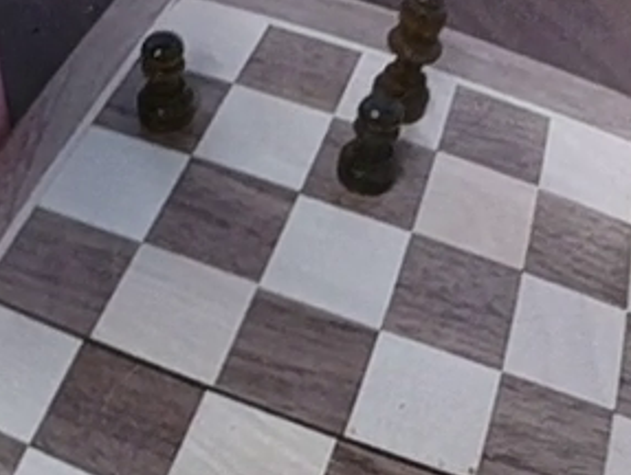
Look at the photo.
A string stretched from the point at (181, 227) to the point at (557, 418) would measure 102 millimetres.
Ranking the point at (588, 95) and the point at (297, 177) by depth, the farther comes out as the point at (588, 95).
The point at (563, 414) lies at roughly 167 millimetres from the camera.
